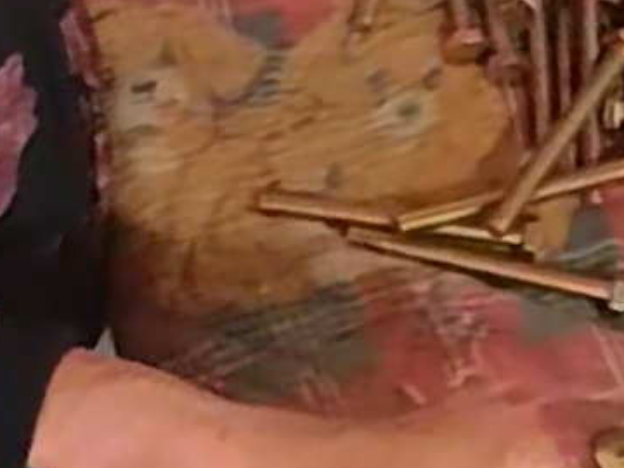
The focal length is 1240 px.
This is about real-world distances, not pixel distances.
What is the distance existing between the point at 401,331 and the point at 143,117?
5.01 inches

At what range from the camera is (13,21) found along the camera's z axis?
1.270 ft

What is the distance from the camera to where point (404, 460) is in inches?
11.85

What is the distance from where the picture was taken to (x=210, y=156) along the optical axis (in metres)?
0.476

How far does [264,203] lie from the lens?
471mm

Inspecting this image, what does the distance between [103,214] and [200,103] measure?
0.059 m

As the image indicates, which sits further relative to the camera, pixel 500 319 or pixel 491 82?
pixel 491 82

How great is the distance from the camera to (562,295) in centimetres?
46.3

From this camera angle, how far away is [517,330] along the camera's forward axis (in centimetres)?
45.0

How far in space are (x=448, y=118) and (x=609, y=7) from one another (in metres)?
0.083

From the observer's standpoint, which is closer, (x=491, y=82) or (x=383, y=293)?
(x=383, y=293)

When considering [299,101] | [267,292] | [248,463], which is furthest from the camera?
[299,101]

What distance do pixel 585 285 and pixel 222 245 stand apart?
5.31 inches

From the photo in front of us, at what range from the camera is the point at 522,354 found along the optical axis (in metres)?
0.450

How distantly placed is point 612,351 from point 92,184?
0.649 ft

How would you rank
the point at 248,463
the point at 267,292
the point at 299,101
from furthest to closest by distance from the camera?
the point at 299,101, the point at 267,292, the point at 248,463

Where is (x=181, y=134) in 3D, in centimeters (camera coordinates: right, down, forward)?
(-5.0, -3.8, 47.5)

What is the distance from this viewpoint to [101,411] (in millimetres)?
309

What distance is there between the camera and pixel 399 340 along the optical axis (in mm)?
456

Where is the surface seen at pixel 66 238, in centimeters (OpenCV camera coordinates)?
(-9.1, 0.2, 45.7)

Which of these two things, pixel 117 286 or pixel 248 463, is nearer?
pixel 248 463

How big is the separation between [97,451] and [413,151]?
223mm

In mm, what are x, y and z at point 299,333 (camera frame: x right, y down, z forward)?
(-5, 36, 449)
